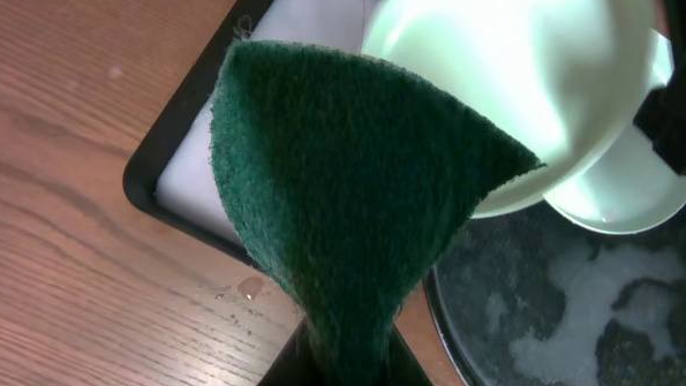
How far is the surface at (376, 254) located from the surface at (20, 142)? Report lengths in mm. about 337 mm
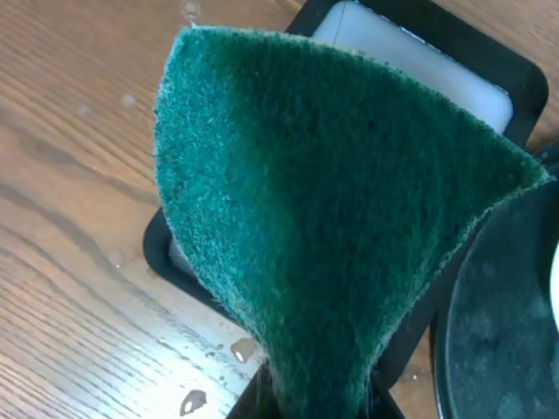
How far is the surface at (435, 38) located from the surface at (25, 165)? Report lengths in mm. about 325 mm
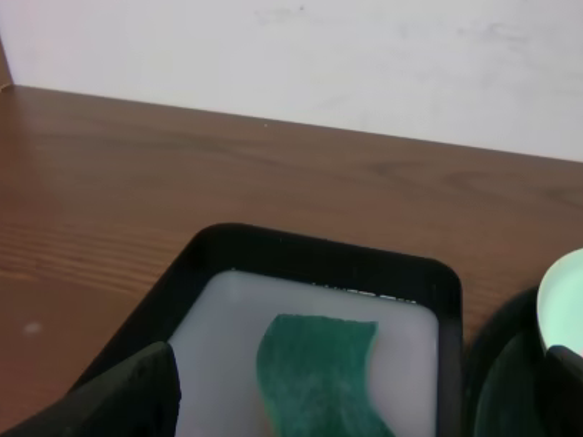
How far is the surface at (366, 124) located from the surface at (465, 47)? Report lengths in mm. about 154 mm
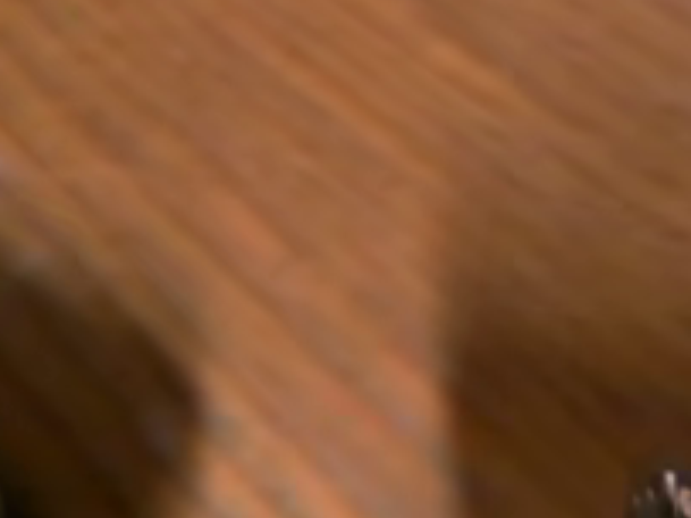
How far is the surface at (651, 49) located from the surface at (250, 264)? Report lengths in mm. about 76 mm
